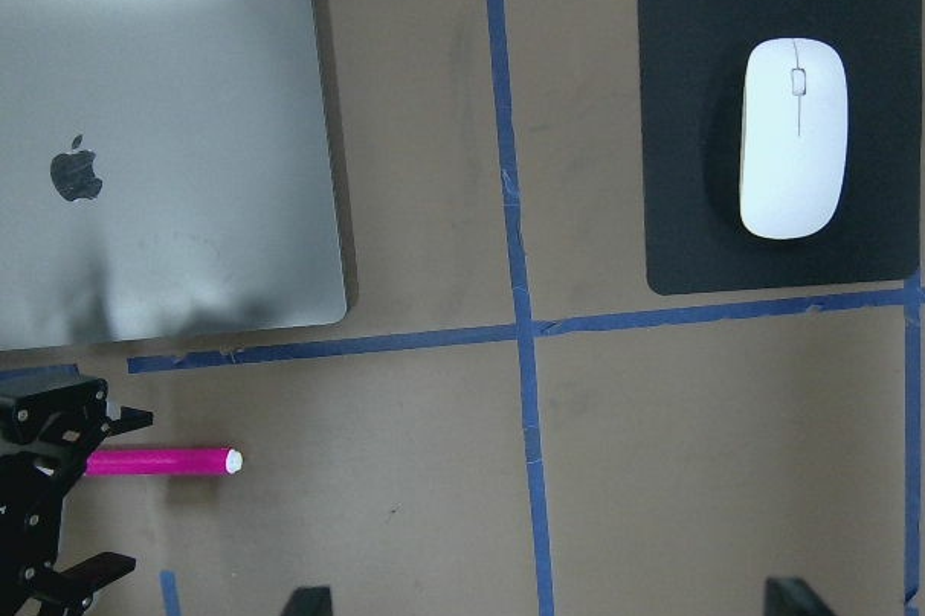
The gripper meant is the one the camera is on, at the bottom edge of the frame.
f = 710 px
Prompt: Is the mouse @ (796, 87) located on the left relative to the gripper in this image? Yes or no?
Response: no

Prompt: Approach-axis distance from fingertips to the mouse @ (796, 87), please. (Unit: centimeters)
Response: around 25.5 centimeters

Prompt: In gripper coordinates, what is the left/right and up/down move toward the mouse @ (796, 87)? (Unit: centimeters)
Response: 15.6 centimeters to the right; 17.3 centimeters up

